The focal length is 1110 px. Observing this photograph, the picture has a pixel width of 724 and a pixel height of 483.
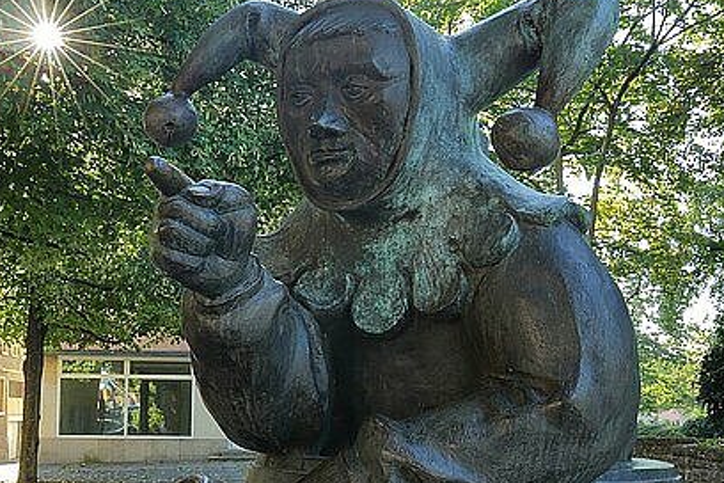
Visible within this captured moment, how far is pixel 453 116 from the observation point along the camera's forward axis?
2195 millimetres

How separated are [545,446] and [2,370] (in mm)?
56531

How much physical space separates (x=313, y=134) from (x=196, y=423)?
32.4 metres

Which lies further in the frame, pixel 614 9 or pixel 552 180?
pixel 552 180

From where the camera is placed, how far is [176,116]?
217 centimetres

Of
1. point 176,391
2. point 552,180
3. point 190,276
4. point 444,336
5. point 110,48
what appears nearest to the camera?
point 190,276

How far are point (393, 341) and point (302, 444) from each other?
0.90 ft

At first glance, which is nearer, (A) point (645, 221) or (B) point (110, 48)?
(B) point (110, 48)

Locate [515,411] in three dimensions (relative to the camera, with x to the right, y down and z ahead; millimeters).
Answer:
(263, 291, 1904)

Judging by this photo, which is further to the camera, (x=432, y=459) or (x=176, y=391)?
(x=176, y=391)

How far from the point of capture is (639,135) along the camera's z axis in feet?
65.8

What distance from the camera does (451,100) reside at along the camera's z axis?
2197 millimetres

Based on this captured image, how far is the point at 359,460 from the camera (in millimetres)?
1900

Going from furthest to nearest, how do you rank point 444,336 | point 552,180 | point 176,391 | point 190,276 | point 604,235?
point 176,391 > point 604,235 > point 552,180 > point 444,336 > point 190,276

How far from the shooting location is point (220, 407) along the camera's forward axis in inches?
81.4

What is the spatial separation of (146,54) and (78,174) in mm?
1566

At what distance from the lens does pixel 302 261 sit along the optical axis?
2.24 meters

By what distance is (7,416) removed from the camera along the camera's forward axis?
55.8 meters

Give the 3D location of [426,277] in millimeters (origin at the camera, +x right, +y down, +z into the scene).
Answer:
(119, 67, 2047)

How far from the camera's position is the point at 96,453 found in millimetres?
32439

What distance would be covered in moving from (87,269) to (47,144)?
616 centimetres

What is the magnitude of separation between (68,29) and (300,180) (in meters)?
8.27

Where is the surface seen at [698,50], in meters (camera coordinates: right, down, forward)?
(5.50, -3.12, 18.51)
